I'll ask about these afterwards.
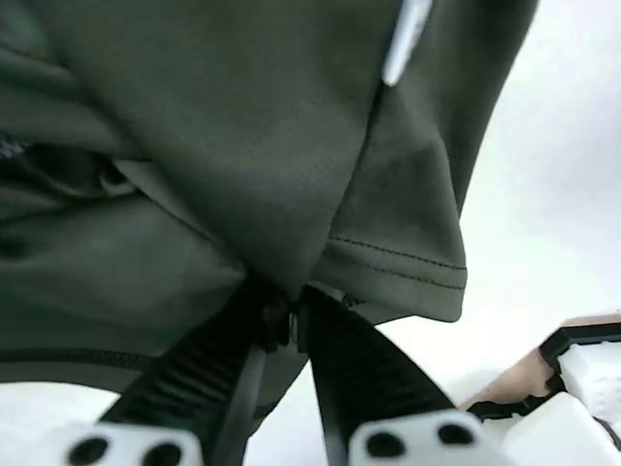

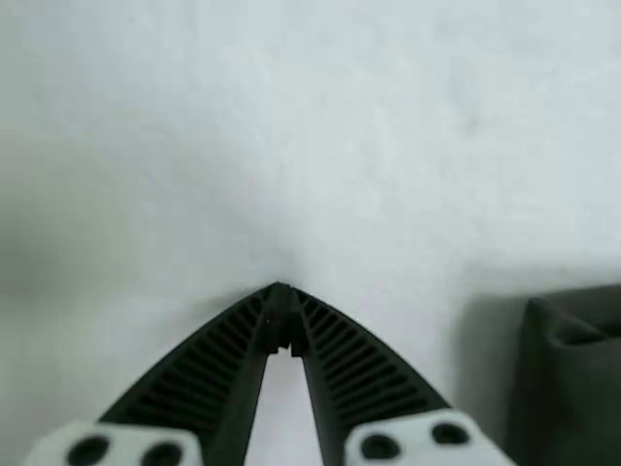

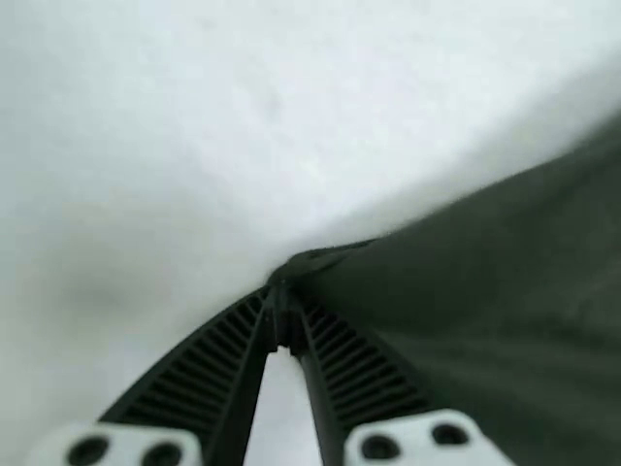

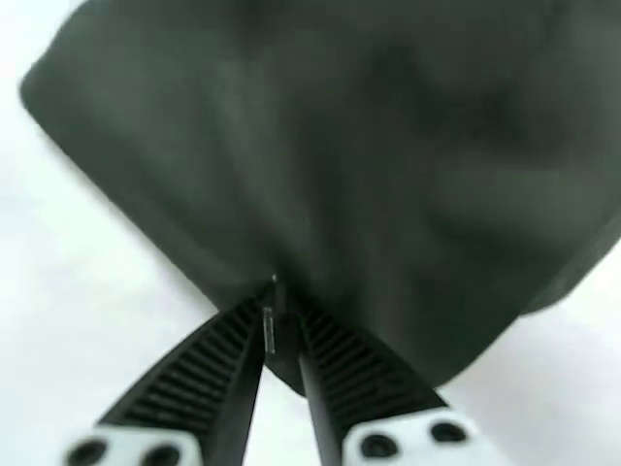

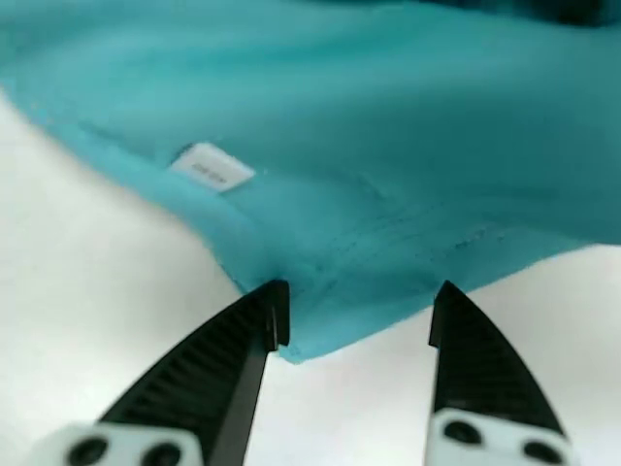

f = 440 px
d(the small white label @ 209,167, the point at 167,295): 0.04 meters
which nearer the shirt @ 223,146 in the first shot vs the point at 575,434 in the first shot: the shirt @ 223,146 in the first shot
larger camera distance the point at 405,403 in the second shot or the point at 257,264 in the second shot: the point at 257,264 in the second shot
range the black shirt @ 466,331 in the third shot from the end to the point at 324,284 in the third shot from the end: 0.05 meters
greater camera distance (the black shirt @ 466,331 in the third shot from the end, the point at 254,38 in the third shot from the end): the black shirt @ 466,331 in the third shot from the end
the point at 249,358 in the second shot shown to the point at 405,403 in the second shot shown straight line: 0.03 meters
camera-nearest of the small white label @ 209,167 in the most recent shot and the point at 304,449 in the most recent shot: the small white label @ 209,167 in the most recent shot
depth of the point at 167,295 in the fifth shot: 0.14 meters
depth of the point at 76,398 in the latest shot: 0.16 meters
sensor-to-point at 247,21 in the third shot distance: 0.10 meters
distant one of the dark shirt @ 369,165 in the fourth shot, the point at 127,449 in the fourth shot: the dark shirt @ 369,165 in the fourth shot
